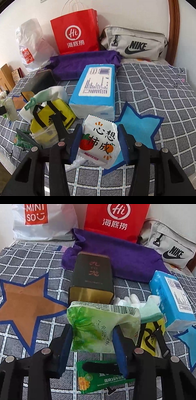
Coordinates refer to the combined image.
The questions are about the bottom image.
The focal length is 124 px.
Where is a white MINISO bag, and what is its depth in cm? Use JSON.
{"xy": [41, 206], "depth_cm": 27.7}
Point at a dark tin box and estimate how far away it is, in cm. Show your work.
Pixel: (92, 279)
Opposite edges: (71, 277), (112, 278)
Size in pixels = sqrt((112 - 71)^2 + (278 - 277)^2) = 41 px
Real size: about 7.7 cm
Distance from the camera = focal length * real size / size in pixels = 124 * 7.7 / 41 = 23.3 cm
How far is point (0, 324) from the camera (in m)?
0.18
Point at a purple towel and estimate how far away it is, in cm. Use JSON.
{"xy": [120, 257], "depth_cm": 40.8}
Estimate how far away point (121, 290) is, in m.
0.30
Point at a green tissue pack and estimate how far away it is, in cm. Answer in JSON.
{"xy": [104, 327], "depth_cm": 11.8}
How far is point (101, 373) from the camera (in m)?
0.17
